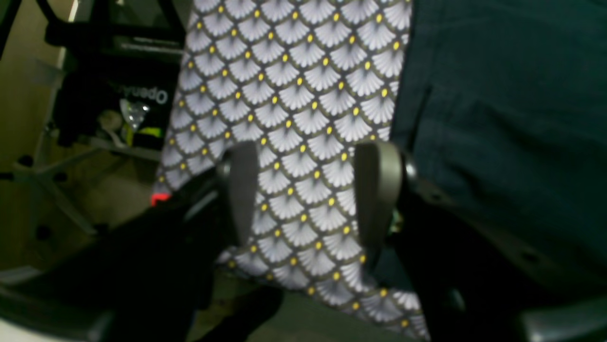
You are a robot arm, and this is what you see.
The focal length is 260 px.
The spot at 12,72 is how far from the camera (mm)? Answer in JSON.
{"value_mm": 1301}

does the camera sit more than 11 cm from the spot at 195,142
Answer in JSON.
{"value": true}

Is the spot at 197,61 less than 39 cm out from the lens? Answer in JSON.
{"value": true}

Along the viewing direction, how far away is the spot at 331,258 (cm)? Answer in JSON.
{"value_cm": 22.3}

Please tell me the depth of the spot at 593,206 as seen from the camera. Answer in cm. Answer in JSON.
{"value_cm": 17.6}

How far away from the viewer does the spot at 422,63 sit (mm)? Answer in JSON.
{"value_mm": 208}

